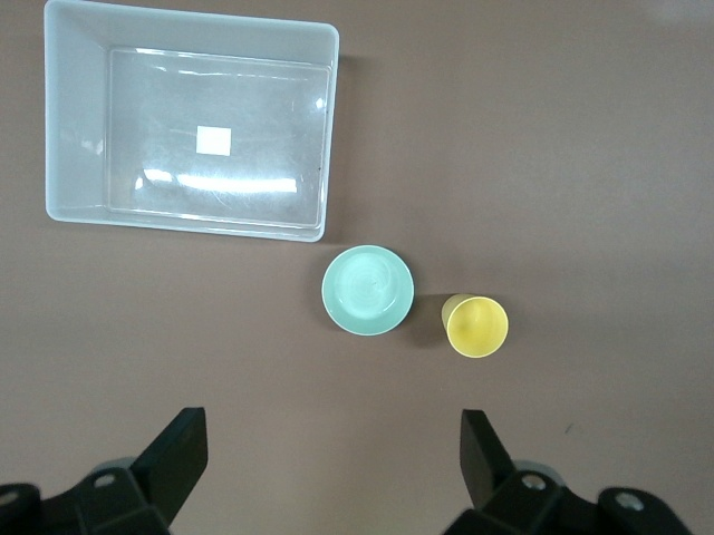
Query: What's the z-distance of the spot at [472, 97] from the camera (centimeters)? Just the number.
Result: 58
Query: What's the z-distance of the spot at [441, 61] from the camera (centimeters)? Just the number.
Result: 57
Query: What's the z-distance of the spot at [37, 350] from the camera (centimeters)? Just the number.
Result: 61
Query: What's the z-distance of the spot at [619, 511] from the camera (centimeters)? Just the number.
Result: 9
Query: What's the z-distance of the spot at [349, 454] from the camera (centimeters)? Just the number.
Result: 64
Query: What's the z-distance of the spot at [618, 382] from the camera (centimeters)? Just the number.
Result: 63
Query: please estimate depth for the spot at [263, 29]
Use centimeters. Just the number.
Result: 48
